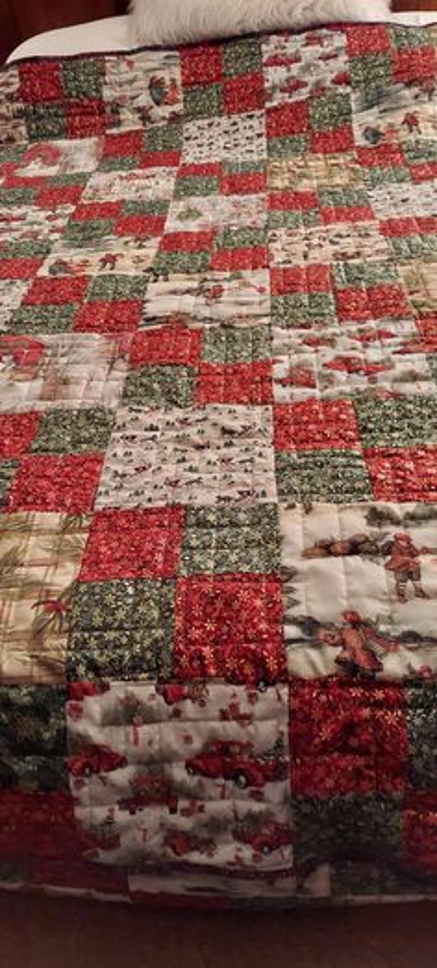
(1) Assess if the red fabric square at (x=347, y=739) is at a larger distance from the camera than the quilt square at (x=189, y=458).
A. No
B. Yes
Solution: A
(2) distance from camera to the green fabric square at (x=347, y=828)?
A. 2.6 ft
B. 5.8 ft
C. 3.9 ft
D. 8.7 ft
Solution: C
(3) What is the depth value of point (x=19, y=432)?
A. 4.8 ft
B. 18.4 ft
C. 9.4 ft
D. 36.0 ft
Solution: A
(4) What's the distance to point (x=212, y=437) from the camera position?
A. 4.7 ft
B. 21.9 ft
C. 10.1 ft
D. 47.3 ft
Solution: A
(5) Find the depth of point (x=106, y=491).
A. 2.3 ft
B. 4.5 ft
Solution: B
(6) Estimate how far the green fabric square at (x=347, y=828) lies from point (x=19, y=432) in the physical scene.
A. 2.1 ft
B. 1.2 ft
C. 3.6 ft
D. 0.7 ft
Solution: A
(7) Distance of point (x=204, y=450) from the lens?
A. 4.6 ft
B. 3.0 ft
Solution: A
(8) Please determine how far apart the quilt square at (x=189, y=458) and the red fabric square at (x=347, y=739) are.
A. 2.5 ft
B. 0.7 ft
C. 1.3 ft
D. 4.7 ft
Solution: C
